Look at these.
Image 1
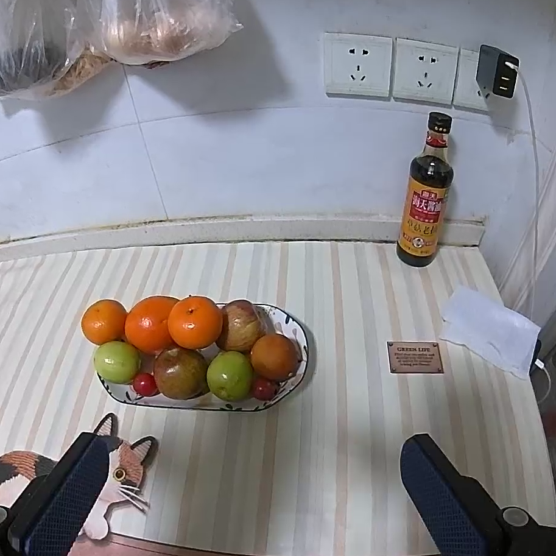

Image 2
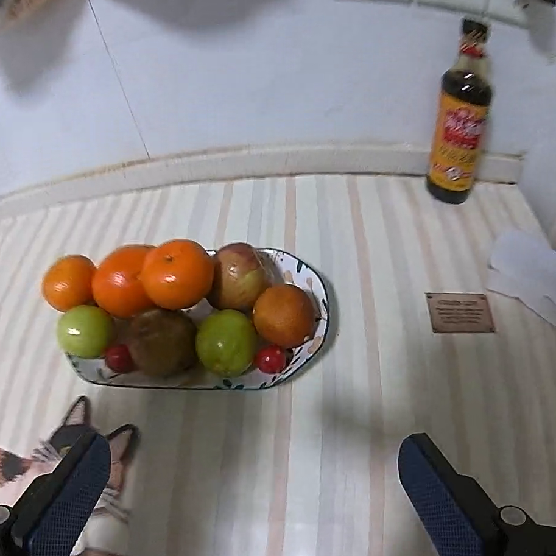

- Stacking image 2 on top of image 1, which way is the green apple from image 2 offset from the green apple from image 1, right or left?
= left
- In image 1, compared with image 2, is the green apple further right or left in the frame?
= right
